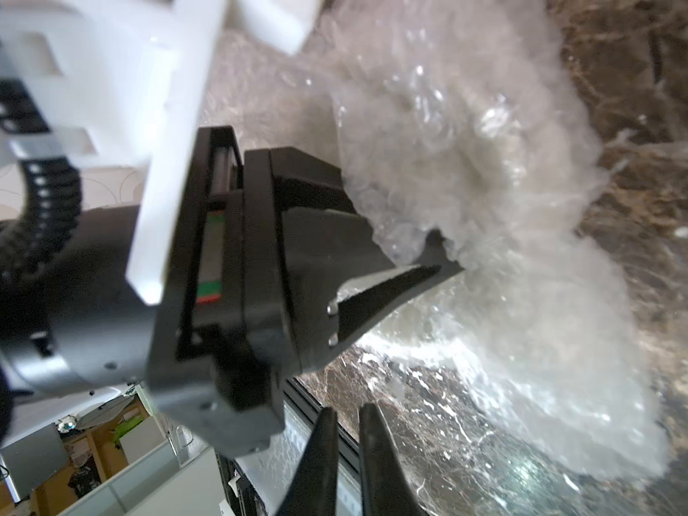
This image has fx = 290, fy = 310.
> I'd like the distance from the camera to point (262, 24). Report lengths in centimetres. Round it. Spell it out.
Five centimetres
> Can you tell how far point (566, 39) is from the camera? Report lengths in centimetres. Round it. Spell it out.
Eleven centimetres
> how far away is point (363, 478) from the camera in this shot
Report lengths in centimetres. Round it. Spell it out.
Seven centimetres
